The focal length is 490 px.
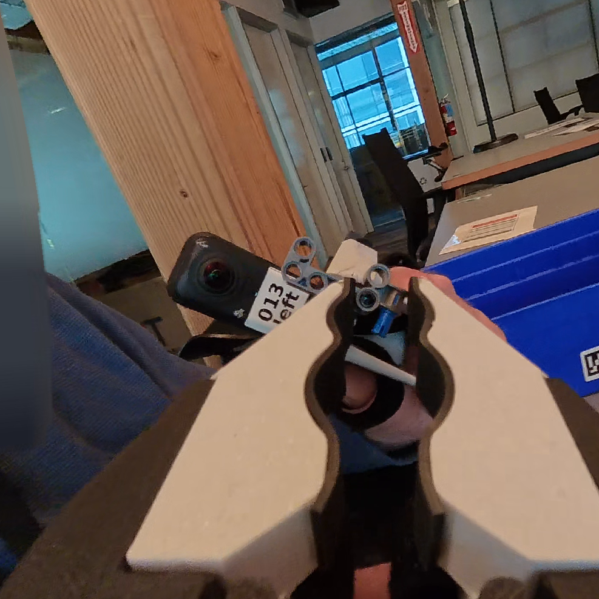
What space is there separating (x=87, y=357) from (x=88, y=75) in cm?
47.4

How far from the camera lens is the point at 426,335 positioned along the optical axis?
102 millimetres

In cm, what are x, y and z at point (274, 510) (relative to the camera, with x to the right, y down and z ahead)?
(-0.3, 3.0, 6.8)

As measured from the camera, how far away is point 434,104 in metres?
4.806

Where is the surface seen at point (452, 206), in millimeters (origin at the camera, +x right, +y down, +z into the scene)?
(574, -329, 1711)

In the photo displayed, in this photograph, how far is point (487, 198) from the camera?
1.605 meters

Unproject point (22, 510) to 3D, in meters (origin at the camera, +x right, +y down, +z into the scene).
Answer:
(-0.127, 0.103, 0.256)

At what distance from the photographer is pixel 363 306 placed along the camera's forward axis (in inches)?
5.88

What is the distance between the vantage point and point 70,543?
2.72 inches

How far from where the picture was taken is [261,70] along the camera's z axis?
4766mm

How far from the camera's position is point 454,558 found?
67 mm

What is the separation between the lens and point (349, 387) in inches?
8.55

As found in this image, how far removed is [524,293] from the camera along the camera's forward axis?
0.546 metres
